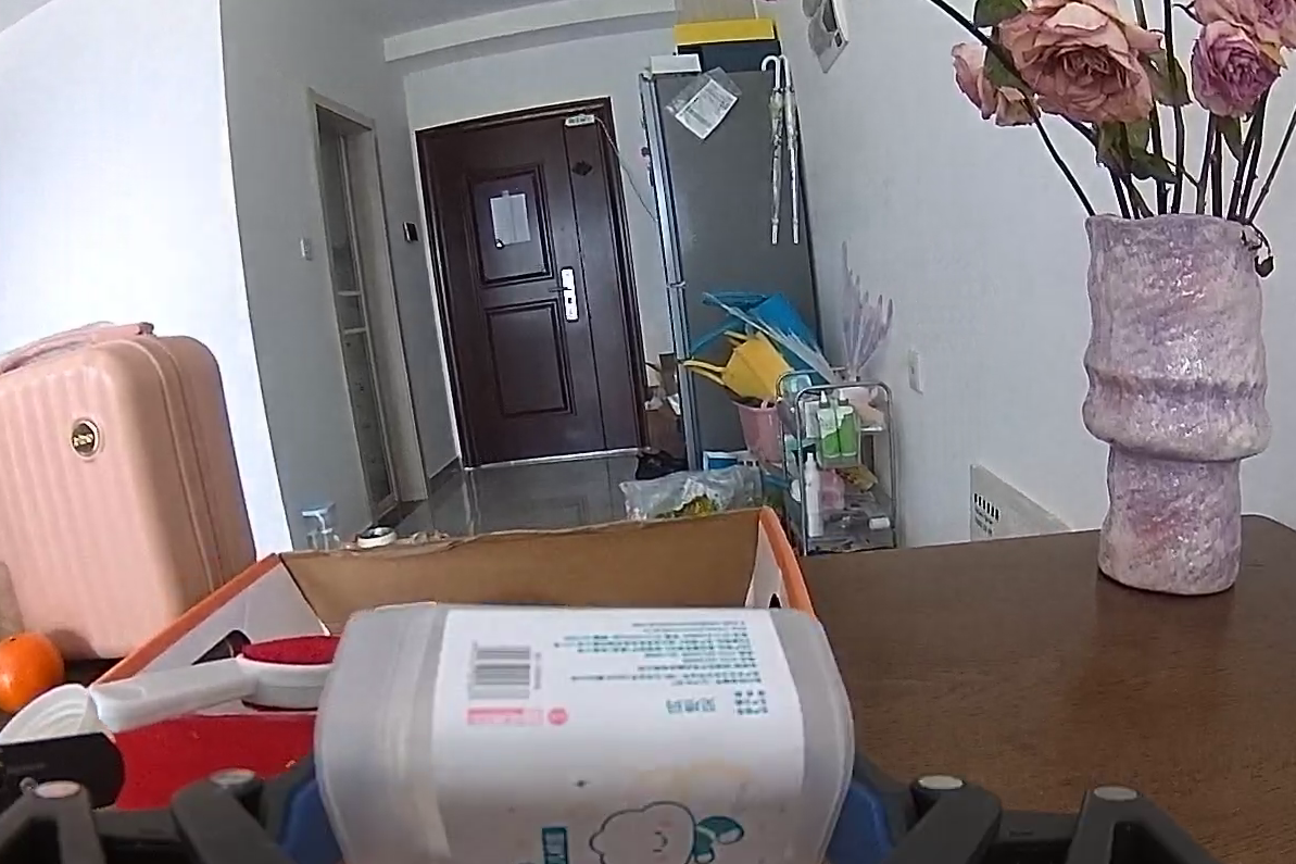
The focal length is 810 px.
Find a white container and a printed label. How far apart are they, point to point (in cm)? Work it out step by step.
White container: pixel (521, 771), depth: about 10.4 cm
Printed label: pixel (618, 761), depth: about 10.5 cm
Offset across the image: about 1.3 cm
Depth offset = 10.5 - 10.4 = 0.1 cm
Distance = sqrt(offset across the image^2 + depth offset^2) = sqrt(1.3^2 + 0.1^2) = 1.3 cm
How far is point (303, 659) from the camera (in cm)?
37.6
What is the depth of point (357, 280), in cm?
375.2
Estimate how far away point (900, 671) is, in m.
0.405
